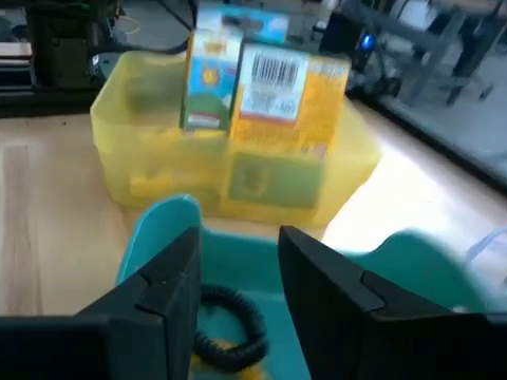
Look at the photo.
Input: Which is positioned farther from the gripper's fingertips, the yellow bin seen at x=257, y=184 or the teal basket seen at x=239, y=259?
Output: The yellow bin
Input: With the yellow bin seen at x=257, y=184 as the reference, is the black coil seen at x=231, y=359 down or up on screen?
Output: Down
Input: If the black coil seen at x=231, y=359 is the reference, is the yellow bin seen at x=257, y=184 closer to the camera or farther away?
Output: Farther
